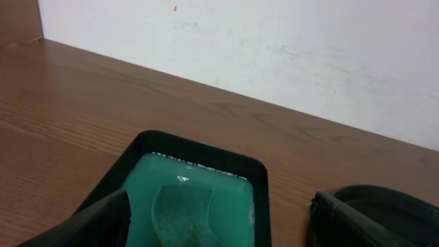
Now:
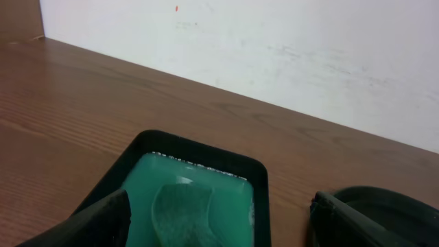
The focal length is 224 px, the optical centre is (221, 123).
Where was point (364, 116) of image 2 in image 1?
[364, 114]
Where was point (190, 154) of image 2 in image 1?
[190, 154]
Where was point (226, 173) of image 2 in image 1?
[226, 173]
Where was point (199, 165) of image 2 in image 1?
[199, 165]
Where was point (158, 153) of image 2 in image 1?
[158, 153]
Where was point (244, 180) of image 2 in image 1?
[244, 180]
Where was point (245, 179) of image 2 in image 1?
[245, 179]
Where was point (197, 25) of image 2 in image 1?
[196, 24]
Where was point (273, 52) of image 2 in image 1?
[272, 51]
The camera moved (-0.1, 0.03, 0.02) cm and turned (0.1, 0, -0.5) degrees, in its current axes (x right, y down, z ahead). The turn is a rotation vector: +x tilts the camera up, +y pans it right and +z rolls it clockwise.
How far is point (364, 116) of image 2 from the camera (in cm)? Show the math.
In image 1: (364, 114)
Lens distortion: small
Corrected for the turn = (364, 114) rotated by (-0.1, 0, 0.5) degrees = (364, 116)
Shift in x = 364 - 364 = 0 px, too small to triangulate
Depth ≈ 60.0 cm
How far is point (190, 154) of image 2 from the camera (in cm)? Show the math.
In image 1: (190, 154)
Lens distortion: small
Corrected for the turn = (190, 154) rotated by (-0.1, 0, 0.5) degrees = (190, 154)
Shift in x = 190 - 190 = 0 px, too small to triangulate
Depth ≈ 31.3 cm
